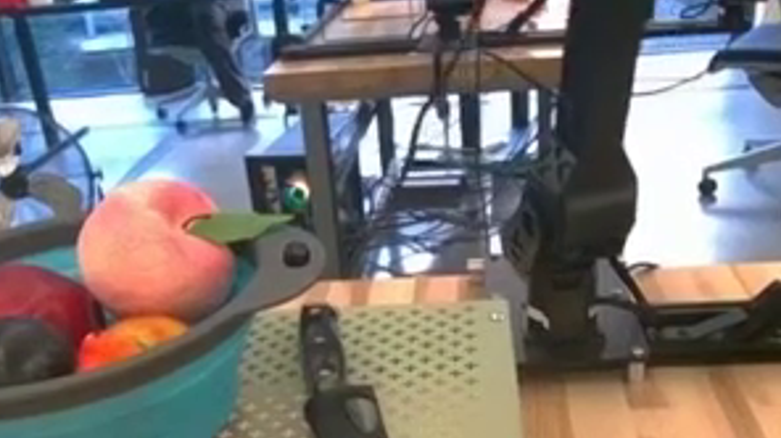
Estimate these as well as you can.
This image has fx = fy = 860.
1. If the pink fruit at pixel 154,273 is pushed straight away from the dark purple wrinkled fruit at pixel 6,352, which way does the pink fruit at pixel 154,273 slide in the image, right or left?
right
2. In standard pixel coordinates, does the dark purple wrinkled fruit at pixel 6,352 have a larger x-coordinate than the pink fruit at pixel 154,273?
no
